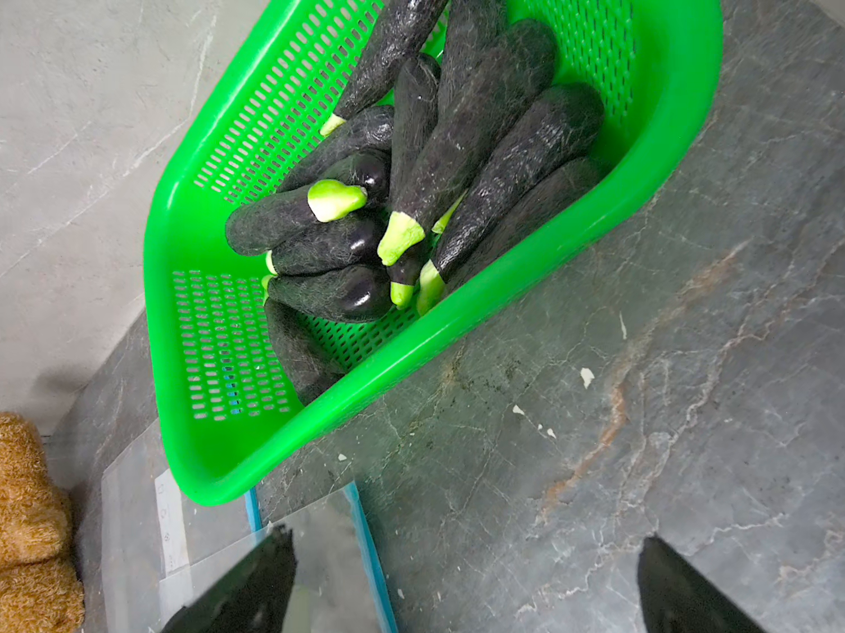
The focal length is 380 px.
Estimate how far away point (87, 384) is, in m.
0.663
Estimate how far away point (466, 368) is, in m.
0.263
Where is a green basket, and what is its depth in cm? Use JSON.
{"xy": [641, 48], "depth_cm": 15.1}
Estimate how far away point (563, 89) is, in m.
0.203
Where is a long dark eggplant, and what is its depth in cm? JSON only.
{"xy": [513, 73], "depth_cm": 21.5}
